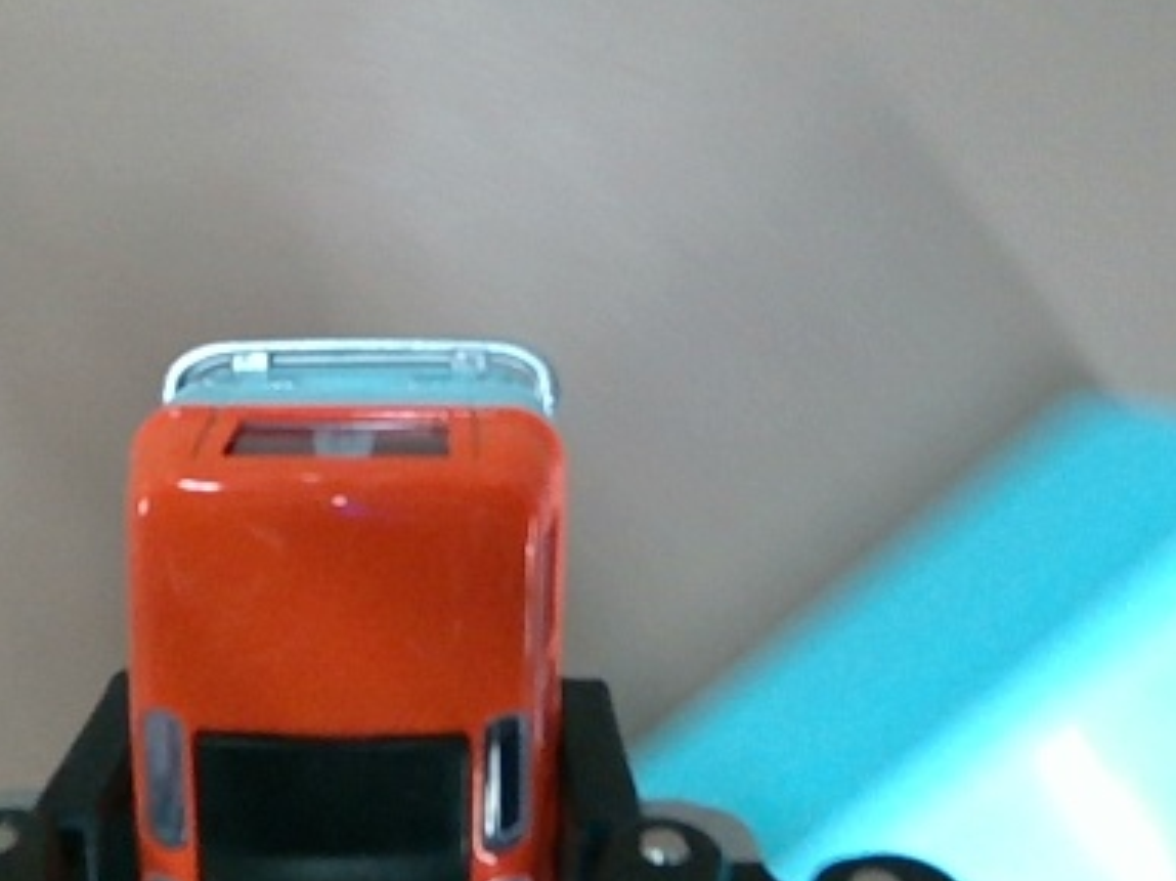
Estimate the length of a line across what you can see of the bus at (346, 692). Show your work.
Real size ≈ 4.4 cm
Edge pixels: (133, 692), (560, 692)
Size in pixels = 560 − 133 = 427 px
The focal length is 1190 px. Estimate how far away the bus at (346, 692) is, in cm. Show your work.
Depth = focal length × real size ÷ size in pixels = 1190 × 4.4 ÷ 427 = 12.3 cm
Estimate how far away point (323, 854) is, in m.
0.120
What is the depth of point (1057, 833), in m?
0.347
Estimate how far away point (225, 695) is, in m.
0.119
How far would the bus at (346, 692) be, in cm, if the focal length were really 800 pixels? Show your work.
Depth = focal length × real size ÷ size in pixels = 800 × 4.4 ÷ 427 = 8.2 cm
